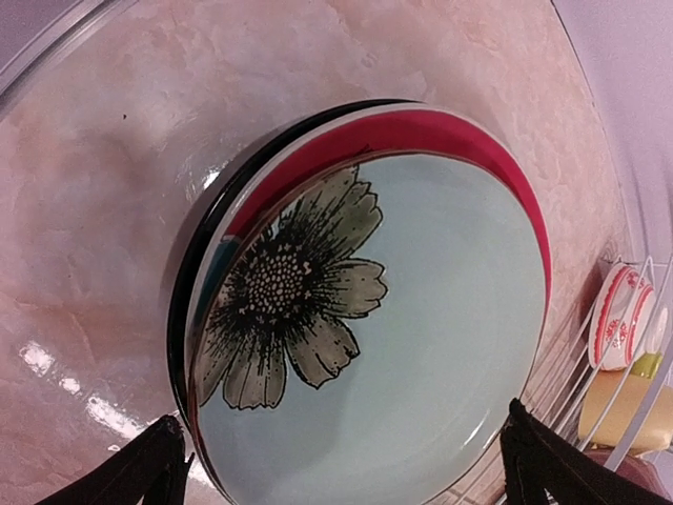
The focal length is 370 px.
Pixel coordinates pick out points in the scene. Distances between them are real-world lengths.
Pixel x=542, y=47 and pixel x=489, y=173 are 0.164 metres apart.
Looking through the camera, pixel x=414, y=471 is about 0.186 metres away.
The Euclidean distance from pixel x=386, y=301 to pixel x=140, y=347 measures 0.114 metres.
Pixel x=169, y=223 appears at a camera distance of 0.146 metres.
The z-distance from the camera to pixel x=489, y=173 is 0.166 metres.
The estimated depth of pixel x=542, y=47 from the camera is 0.231 metres.
